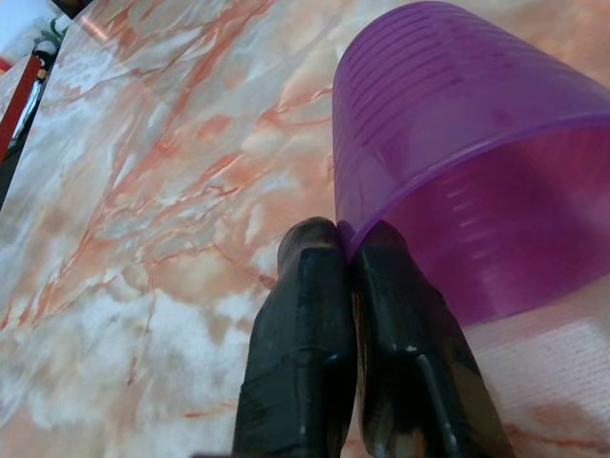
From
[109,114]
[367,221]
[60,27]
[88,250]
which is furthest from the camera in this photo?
[60,27]

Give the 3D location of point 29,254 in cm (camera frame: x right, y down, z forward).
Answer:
(-21.9, 2.2, 29.4)

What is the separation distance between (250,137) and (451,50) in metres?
0.143

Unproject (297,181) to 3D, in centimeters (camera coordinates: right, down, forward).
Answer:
(-0.5, -2.2, 18.6)

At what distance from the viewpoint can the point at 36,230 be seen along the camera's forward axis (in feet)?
1.010

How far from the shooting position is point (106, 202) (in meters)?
0.272

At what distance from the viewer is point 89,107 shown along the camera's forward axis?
0.387 metres

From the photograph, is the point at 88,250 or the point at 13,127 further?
the point at 13,127

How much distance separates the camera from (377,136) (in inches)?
3.67

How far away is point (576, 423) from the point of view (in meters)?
0.096

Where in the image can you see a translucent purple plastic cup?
(457,181)

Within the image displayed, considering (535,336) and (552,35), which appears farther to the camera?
(552,35)

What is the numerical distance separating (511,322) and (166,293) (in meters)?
0.156

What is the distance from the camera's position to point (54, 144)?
0.383 meters

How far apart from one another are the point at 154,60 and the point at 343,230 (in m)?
0.352

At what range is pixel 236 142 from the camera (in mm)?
228

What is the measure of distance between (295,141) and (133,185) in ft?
0.438

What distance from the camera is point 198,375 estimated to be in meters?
0.159
